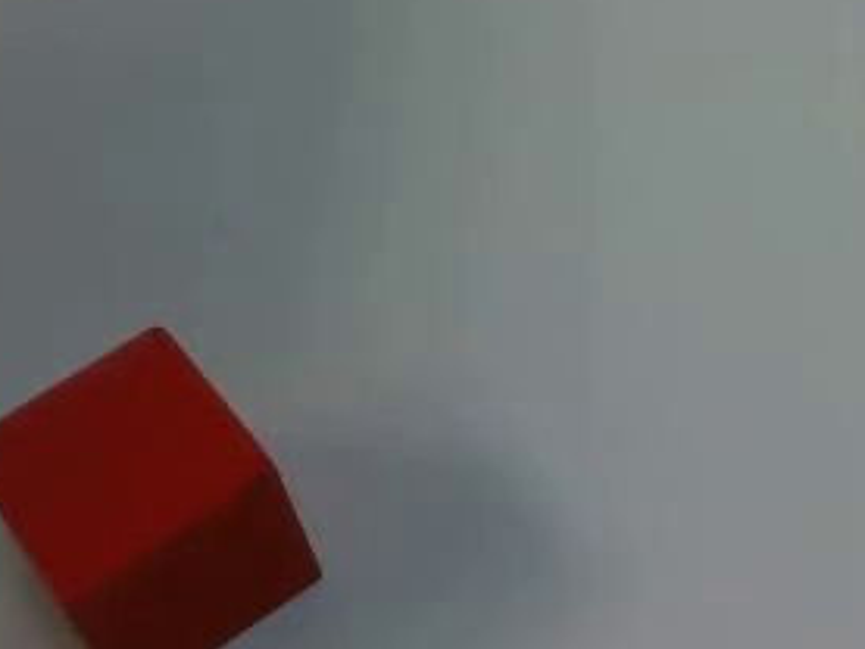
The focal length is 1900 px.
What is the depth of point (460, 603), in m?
0.435
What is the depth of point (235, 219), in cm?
51.0
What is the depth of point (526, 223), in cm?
50.3
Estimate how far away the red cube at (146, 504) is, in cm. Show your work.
Actual span: about 6.8 cm
Edge pixels: (65, 382), (233, 634)
Apparent span = sqrt((233 - 65)^2 + (634 - 382)^2) = 303 px
Distance from the camera = focal length * actual span / apparent span = 1900 * 6.8 / 303 = 42.6 cm
